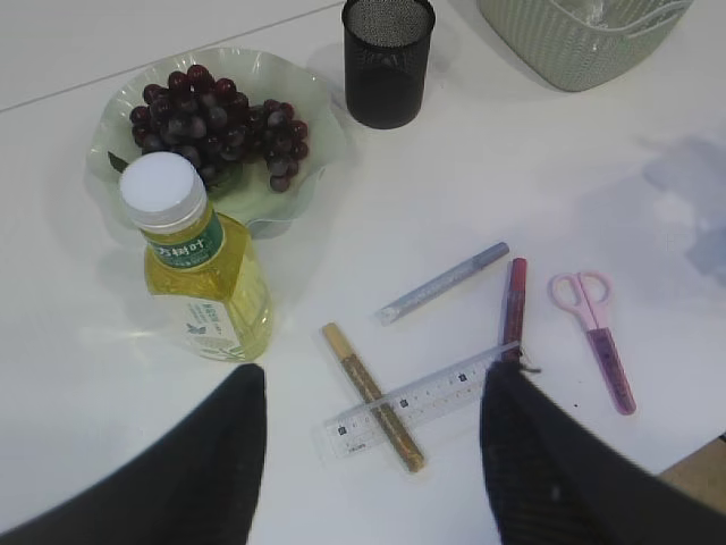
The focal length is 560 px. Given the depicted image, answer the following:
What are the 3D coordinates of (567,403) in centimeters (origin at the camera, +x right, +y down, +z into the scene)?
(15.7, 11.6, 43.4)

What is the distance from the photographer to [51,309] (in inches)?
18.56

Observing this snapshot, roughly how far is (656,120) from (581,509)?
59.0 centimetres

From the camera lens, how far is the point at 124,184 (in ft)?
0.94

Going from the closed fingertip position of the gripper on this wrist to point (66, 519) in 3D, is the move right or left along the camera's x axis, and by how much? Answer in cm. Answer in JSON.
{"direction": "left", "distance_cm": 3.7}

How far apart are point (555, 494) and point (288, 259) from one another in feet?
1.40

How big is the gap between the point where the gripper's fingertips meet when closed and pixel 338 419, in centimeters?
32.2

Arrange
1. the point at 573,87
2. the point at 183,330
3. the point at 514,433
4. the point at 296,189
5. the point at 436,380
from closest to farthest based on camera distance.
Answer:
the point at 514,433
the point at 183,330
the point at 436,380
the point at 296,189
the point at 573,87

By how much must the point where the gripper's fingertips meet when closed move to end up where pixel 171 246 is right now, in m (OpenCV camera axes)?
(-0.107, -0.035, 0.184)

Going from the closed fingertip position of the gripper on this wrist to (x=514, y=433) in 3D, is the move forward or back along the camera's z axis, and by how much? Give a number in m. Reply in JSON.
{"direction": "back", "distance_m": 0.024}

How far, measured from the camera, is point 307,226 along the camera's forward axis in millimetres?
510

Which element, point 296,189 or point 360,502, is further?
point 296,189

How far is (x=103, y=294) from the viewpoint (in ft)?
1.57

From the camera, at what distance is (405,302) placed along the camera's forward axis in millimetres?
466

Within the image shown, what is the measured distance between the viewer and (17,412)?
43.0 cm

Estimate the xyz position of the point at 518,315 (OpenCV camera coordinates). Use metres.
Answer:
(0.128, 0.051, 0.460)

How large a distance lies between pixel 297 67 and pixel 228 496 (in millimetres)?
487

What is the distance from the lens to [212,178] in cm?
50.0

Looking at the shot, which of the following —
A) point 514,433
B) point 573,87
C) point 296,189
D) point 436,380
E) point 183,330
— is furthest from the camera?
point 573,87

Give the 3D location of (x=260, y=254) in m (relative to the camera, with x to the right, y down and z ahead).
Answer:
(-0.092, 0.002, 0.496)

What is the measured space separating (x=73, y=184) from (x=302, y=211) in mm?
234

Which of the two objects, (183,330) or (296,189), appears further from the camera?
(296,189)

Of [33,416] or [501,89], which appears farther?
[501,89]

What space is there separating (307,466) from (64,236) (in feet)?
0.98

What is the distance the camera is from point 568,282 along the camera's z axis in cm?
48.4

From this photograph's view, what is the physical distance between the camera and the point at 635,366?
44.8 centimetres

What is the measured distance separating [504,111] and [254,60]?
10.06 inches
